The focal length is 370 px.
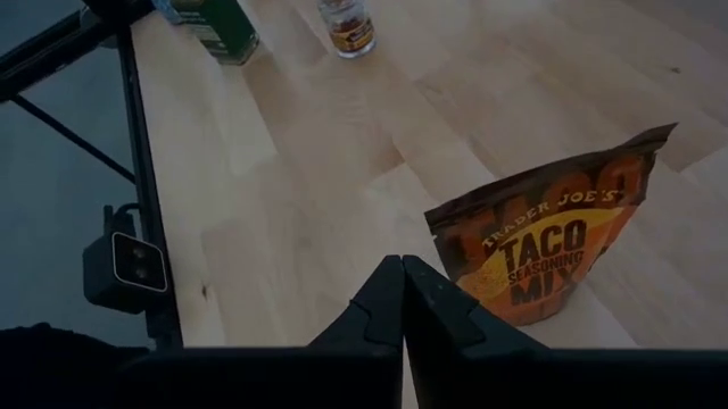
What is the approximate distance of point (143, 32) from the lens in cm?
50.0

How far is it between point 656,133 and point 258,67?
14.34 inches

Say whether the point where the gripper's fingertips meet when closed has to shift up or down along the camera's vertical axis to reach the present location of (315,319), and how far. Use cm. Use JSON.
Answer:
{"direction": "down", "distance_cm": 5.7}

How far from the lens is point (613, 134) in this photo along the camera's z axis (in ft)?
0.80

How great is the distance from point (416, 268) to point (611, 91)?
24.9 cm

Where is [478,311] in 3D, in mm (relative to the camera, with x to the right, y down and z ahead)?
(21, 20, 69)

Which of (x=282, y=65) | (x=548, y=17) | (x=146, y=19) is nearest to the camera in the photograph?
(x=548, y=17)

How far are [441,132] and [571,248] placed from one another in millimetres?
154

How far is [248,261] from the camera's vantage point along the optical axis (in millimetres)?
278

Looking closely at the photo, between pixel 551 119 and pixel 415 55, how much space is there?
0.436ft

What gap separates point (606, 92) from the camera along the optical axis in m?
0.26

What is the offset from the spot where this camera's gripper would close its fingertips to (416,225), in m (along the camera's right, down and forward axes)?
(0.023, -0.005, 0.144)

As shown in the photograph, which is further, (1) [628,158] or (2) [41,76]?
(2) [41,76]

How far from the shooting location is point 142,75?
0.45 m

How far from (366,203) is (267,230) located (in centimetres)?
8.1

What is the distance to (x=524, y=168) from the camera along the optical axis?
25.0 centimetres

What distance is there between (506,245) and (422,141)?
0.16 metres

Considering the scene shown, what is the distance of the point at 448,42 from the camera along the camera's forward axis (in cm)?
32.5

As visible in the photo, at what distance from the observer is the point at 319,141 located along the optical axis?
0.32 m

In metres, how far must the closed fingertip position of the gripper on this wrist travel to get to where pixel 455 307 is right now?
0.04

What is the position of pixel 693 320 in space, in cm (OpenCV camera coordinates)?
(16.5, 5.9, 18.5)

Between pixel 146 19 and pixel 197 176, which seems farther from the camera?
pixel 146 19

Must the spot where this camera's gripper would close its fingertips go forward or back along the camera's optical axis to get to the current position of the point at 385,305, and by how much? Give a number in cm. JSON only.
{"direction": "back", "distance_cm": 3.7}

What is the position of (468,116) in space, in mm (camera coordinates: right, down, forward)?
(77, -68, 283)

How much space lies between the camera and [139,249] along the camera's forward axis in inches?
10.78

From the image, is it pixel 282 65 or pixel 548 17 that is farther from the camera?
pixel 282 65

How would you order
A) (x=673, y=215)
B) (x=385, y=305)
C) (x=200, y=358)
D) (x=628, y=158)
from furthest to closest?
(x=673, y=215)
(x=628, y=158)
(x=385, y=305)
(x=200, y=358)
